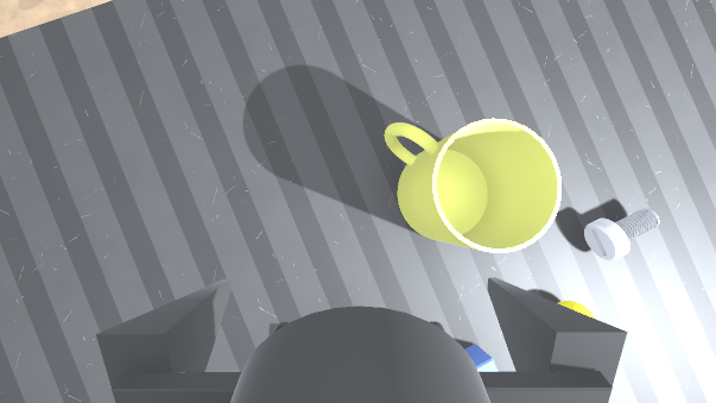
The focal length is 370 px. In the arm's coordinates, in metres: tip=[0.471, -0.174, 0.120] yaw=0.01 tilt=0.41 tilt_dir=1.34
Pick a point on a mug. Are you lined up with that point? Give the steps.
Mug: pixel (479, 184)
Where the gripper would land: (334, 242)
Gap right in the picture ≈ 0.138 m
Gap up in the picture ≈ 0.053 m
Picture right, in the arm's axes = (cos(yaw), sin(yaw)) = (cos(0.01), sin(0.01)) = (1.000, 0.010)
Picture up, in the arm's axes = (-sin(yaw), cos(yaw)) = (-0.010, 1.000)
Move = gap right * picture right + gap up * picture up = 0.138 * (1.000, 0.010) + 0.053 * (-0.010, 1.000) = (0.137, 0.054) m
Target = tip + move = (0.471, -0.174) + (0.137, 0.054) = (0.608, -0.120) m
Distance to move = sqrt(0.137^2 + 0.054^2) = 0.147 m
Lined up (within 0.02 m)? 0.147 >= 0.02, so no
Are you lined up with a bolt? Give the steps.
Bolt: pixel (616, 234)
Where the gripper would land: (334, 242)
Gap right in the picture ≈ 0.248 m
Gap up in the picture ≈ 0.006 m
Picture right, in the arm's axes = (cos(yaw), sin(yaw)) = (cos(0.01), sin(0.01)) = (1.000, 0.010)
Picture up, in the arm's axes = (-sin(yaw), cos(yaw)) = (-0.010, 1.000)
Move = gap right * picture right + gap up * picture up = 0.248 * (1.000, 0.010) + 0.006 * (-0.010, 1.000) = (0.248, 0.008) m
Target = tip + move = (0.471, -0.174) + (0.248, 0.008) = (0.719, -0.166) m
Distance to move = sqrt(0.248^2 + 0.008^2) = 0.248 m
Lined up (within 0.02 m)? 0.248 >= 0.02, so no
